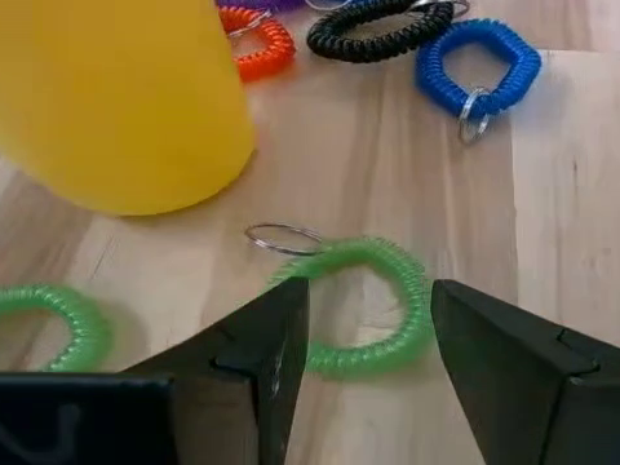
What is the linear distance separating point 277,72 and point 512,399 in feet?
0.574

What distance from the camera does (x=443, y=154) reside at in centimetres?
16.8

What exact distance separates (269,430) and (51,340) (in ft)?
0.383

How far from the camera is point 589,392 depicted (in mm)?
49

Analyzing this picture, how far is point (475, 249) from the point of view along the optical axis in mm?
146

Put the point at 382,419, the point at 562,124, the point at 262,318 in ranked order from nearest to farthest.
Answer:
the point at 262,318
the point at 382,419
the point at 562,124

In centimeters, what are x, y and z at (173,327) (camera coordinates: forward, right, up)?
(14.5, -4.7, -3.3)

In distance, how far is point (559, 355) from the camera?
2.30 inches

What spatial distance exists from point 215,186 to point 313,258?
5.0 cm

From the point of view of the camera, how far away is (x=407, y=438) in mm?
120

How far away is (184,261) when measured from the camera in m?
0.157

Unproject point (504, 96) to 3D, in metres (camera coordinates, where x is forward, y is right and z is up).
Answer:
(0.165, 0.078, 0.055)

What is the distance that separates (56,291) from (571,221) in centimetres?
18.5

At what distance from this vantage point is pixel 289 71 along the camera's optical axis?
200 mm

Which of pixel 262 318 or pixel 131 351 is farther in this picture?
pixel 131 351

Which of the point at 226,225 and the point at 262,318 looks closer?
the point at 262,318

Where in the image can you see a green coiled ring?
(353,354)

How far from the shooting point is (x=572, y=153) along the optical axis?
0.530ft
